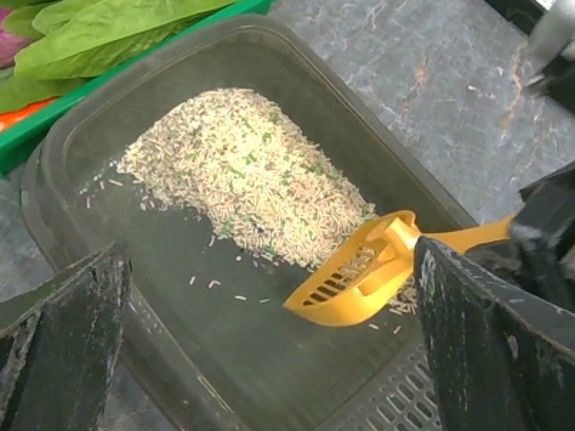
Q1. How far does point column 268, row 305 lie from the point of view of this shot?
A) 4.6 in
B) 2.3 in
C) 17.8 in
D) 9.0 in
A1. C

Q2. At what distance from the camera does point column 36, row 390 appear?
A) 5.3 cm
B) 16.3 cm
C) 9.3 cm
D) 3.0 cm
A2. C

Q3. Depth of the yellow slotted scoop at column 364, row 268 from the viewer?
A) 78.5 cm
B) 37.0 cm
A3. B

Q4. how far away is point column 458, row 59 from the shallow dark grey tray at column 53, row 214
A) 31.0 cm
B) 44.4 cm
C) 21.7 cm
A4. B

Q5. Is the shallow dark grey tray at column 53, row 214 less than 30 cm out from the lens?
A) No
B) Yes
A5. A

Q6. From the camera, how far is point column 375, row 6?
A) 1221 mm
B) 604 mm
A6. B

